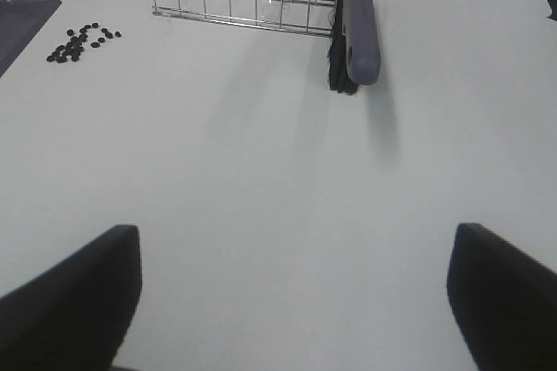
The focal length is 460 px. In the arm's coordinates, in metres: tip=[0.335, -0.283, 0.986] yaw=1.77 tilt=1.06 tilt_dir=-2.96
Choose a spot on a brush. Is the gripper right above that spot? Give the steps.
Brush: pixel (355, 19)
Going straight down, the gripper lands: below the picture
Error right in the picture ≈ 0.068 m
Error up in the picture ≈ 0.305 m
Picture right, in the arm's axes = (cos(yaw), sin(yaw)) = (cos(1.77), sin(1.77)) = (-0.198, 0.980)
Picture up, in the arm's axes = (-sin(yaw), cos(yaw)) = (-0.980, -0.198)
Move = error right · picture right + error up · picture up = 0.068 · (-0.198, 0.980) + 0.305 · (-0.980, -0.198) = (-0.312, 0.006) m
Goal = tip + move = (0.335, -0.283) + (-0.312, 0.006) = (0.023, -0.277) m
Length of the move = √((-0.312)² + 0.006²) = 0.312 m
Lined up (within 0.02 m)? 0.312 ≥ 0.02, so no
